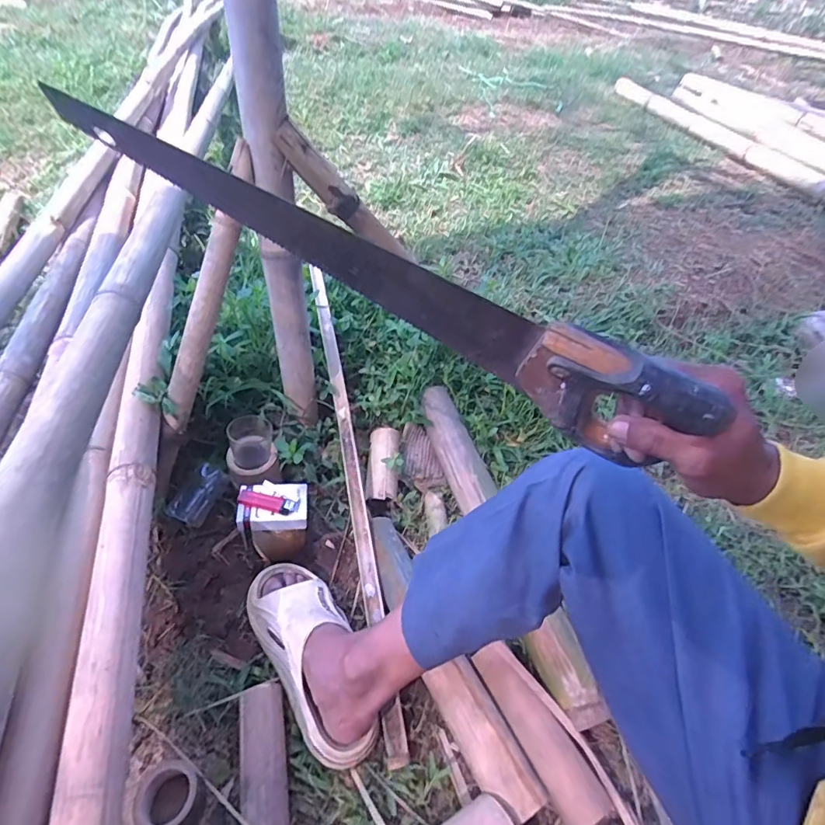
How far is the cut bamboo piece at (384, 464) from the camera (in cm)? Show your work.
Opposite edges: (385, 427), (380, 500)
Actual span ≈ 13.2 cm
Span in pixels = √((385 − 380)² + (500 − 427)²) = 73 px
Focal length ≈ 480 px
Depth = focal length × actual span / span in pixels = 480 × 13.2 / 73 = 86.8 cm
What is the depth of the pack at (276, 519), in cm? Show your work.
Opposite edges: (237, 507), (308, 507)
Actual span ≈ 10.6 cm
Span in pixels = 308 − 237 = 71 px
Depth = focal length × actual span / span in pixels = 480 × 10.6 / 71 = 71.7 cm
